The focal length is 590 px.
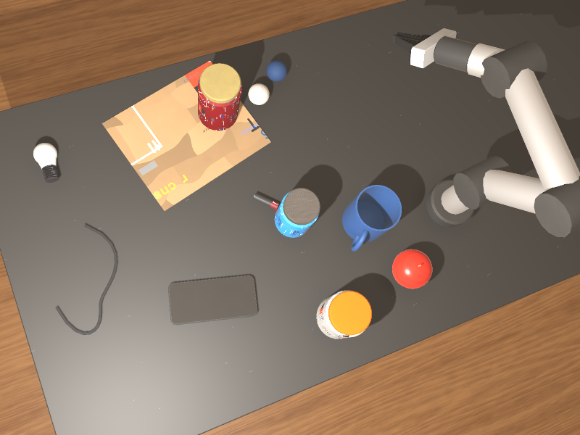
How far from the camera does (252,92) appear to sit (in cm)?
117.8

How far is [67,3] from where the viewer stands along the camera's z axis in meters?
2.185

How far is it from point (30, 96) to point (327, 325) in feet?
5.092

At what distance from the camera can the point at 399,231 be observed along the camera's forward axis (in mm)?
1195

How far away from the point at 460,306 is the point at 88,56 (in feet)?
5.370

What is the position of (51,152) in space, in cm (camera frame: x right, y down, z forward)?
(-44.0, -12.0, 109.0)

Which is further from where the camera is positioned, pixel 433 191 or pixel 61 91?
pixel 61 91

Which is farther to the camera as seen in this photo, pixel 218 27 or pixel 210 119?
pixel 218 27

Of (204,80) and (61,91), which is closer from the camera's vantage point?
(204,80)

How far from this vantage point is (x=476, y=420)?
6.727 feet

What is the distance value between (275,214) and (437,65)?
1.666ft

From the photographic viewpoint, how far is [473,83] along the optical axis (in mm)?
1304

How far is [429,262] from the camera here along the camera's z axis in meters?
1.125

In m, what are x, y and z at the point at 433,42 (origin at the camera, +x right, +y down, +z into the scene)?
(0.257, -0.315, 1.060)

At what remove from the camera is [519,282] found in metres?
1.209

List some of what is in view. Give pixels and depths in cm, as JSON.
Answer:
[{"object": "bulb", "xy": [47, 161], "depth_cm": 108.5}, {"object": "jar", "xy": [219, 96], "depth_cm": 105.1}, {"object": "phone", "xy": [212, 299], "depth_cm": 109.8}, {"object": "battery", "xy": [266, 201], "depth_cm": 115.3}]

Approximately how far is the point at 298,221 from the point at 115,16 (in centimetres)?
153.4

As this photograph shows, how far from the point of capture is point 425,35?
1111mm
